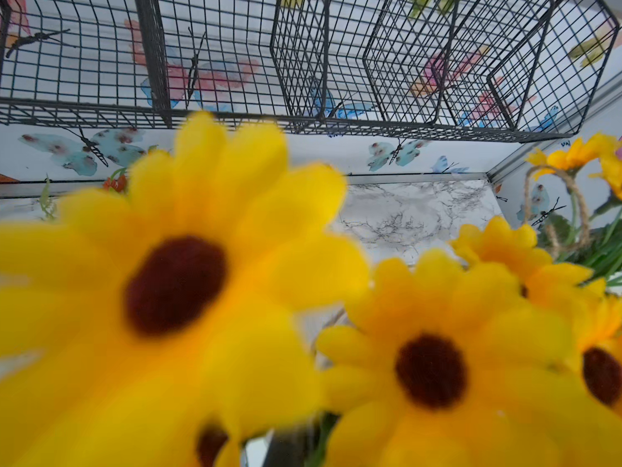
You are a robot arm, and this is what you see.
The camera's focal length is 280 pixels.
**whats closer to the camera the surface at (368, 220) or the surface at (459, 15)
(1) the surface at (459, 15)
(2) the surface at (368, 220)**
(1) the surface at (459, 15)

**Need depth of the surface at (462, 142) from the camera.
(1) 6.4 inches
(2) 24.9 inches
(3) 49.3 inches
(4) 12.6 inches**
(2) 24.9 inches

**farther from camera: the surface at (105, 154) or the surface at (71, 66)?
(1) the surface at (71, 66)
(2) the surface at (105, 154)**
(2) the surface at (105, 154)

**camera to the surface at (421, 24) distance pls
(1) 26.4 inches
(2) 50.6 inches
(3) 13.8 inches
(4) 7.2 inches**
(3) 13.8 inches

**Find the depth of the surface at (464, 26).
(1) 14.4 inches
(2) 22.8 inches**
(1) 14.4 inches

